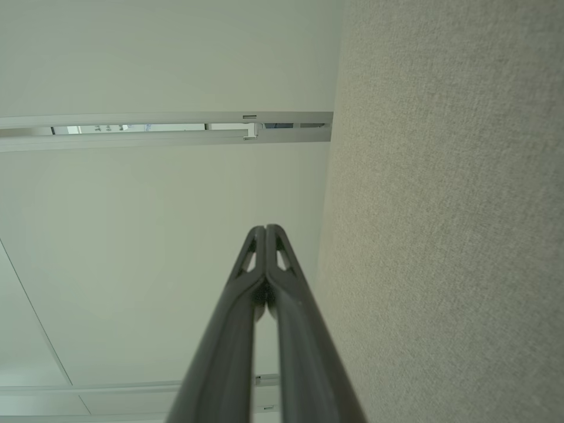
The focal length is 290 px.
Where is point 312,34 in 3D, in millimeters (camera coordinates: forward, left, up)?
(674, -70, 410)

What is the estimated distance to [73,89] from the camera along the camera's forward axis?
642 millimetres

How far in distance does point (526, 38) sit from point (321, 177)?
69.0 cm

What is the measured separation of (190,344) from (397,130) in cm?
103.3

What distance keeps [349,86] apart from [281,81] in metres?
0.401

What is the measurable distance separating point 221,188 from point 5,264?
0.685m

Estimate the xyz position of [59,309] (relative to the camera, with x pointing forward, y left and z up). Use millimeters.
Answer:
(864, 716, -319)

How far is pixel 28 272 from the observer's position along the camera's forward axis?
0.794 meters

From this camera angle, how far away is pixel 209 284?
925mm

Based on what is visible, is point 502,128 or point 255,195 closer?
point 502,128

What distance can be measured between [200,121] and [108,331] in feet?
2.518

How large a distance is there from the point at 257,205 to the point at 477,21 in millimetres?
702

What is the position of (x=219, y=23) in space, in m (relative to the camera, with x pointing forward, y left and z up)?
(0.640, 0.141, 0.427)

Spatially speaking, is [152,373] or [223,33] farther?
[152,373]

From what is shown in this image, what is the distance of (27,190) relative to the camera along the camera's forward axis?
0.701 meters

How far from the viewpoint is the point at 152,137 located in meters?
0.704

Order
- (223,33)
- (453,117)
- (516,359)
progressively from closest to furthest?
(516,359) → (453,117) → (223,33)

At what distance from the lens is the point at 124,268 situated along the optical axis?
2.765ft

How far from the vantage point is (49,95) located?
2.111 feet

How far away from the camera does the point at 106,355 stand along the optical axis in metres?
0.970

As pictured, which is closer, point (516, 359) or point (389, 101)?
point (516, 359)

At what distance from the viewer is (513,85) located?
0.490 ft

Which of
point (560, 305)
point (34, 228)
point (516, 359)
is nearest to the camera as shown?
point (560, 305)
